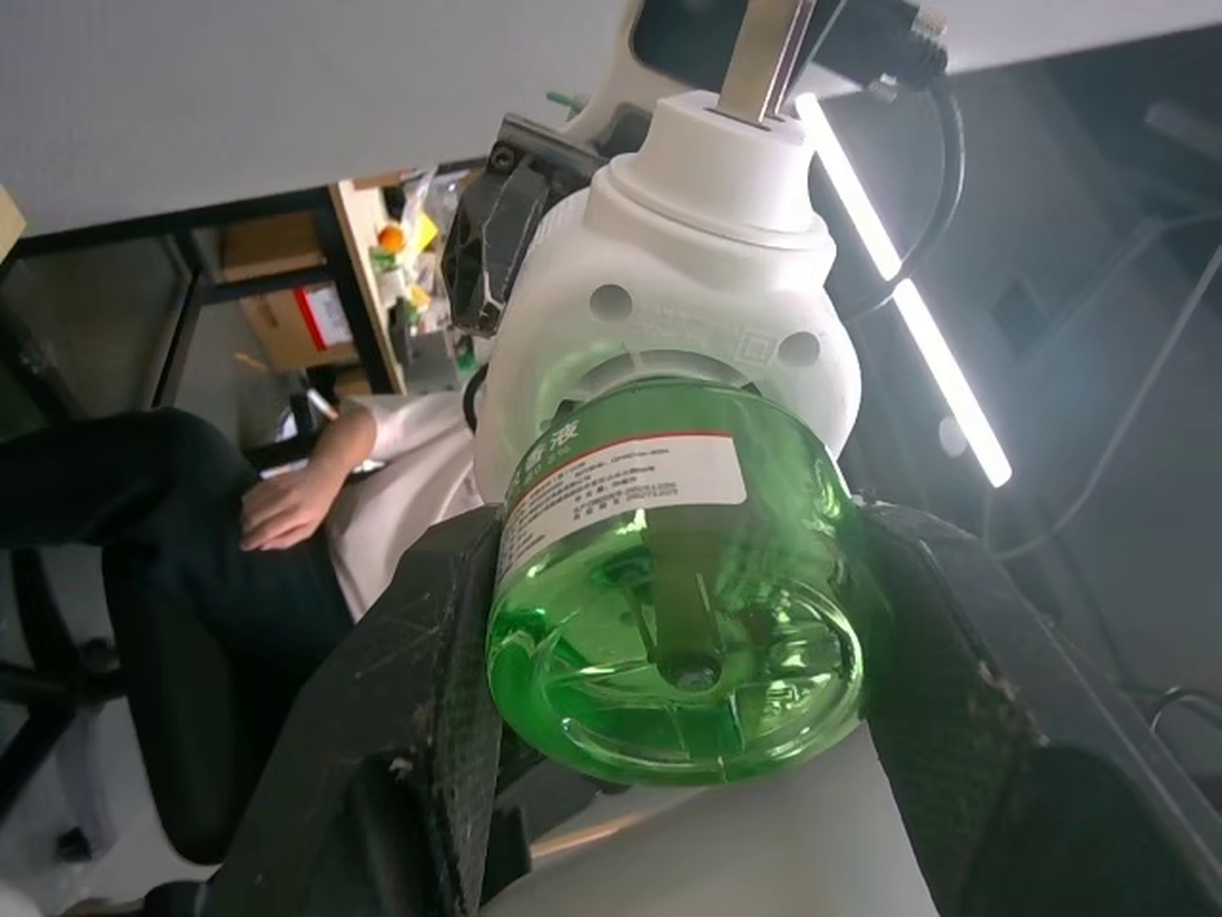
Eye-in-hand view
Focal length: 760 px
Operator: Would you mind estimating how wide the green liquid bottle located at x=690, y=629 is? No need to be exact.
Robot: Something like 4 centimetres.
